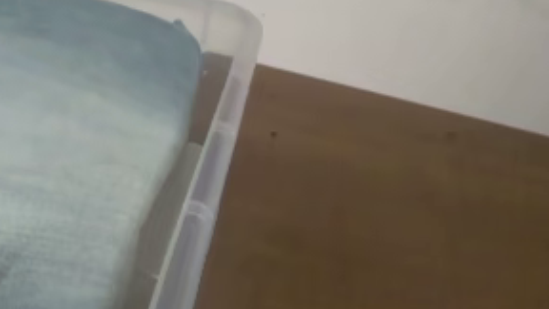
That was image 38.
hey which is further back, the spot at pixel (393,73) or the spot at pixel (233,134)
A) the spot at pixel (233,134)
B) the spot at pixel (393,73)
B) the spot at pixel (393,73)
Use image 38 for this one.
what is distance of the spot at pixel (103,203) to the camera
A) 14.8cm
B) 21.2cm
B) 21.2cm
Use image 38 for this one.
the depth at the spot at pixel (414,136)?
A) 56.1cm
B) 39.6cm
A) 56.1cm
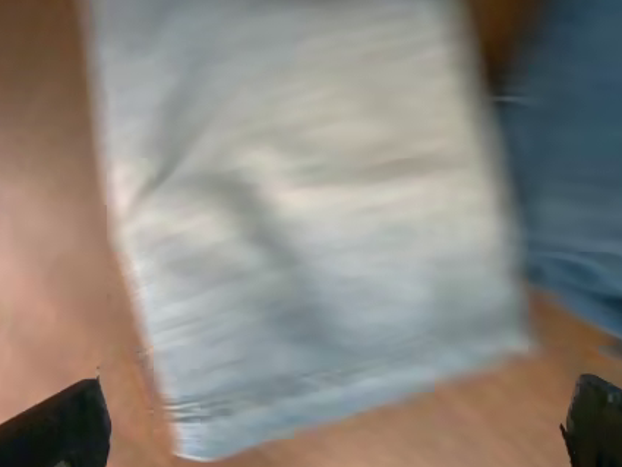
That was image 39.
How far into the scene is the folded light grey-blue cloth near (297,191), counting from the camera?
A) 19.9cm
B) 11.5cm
A) 19.9cm
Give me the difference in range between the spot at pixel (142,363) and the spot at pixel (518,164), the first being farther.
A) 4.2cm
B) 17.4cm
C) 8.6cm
A) 4.2cm
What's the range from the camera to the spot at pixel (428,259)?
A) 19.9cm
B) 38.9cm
A) 19.9cm
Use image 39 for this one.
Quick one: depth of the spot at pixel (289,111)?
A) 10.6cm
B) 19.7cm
B) 19.7cm
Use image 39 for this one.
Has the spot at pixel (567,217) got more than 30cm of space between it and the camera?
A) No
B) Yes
A) No
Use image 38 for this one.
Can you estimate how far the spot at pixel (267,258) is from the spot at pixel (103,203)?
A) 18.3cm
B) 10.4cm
A) 18.3cm
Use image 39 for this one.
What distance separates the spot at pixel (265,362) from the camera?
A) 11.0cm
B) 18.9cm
B) 18.9cm
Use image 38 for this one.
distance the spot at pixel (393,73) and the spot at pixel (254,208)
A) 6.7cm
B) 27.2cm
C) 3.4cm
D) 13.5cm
B) 27.2cm
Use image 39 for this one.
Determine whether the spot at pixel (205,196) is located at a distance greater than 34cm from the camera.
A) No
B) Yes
A) No
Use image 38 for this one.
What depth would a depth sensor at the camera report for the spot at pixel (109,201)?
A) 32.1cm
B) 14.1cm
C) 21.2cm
C) 21.2cm
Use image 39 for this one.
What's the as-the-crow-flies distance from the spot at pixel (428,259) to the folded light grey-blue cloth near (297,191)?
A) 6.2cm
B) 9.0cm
A) 6.2cm
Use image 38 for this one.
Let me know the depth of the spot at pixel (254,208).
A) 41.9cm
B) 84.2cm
A) 41.9cm
